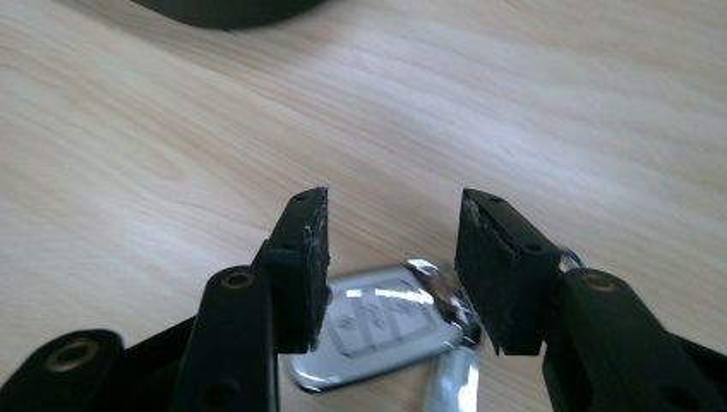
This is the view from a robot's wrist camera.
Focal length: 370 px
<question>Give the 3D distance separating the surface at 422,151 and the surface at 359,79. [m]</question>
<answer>0.042 m</answer>
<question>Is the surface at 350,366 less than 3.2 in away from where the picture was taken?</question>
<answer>nope</answer>
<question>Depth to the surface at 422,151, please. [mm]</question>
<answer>160 mm</answer>
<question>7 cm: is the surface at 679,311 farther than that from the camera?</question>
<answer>yep</answer>
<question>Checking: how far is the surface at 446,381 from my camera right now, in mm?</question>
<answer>147 mm</answer>
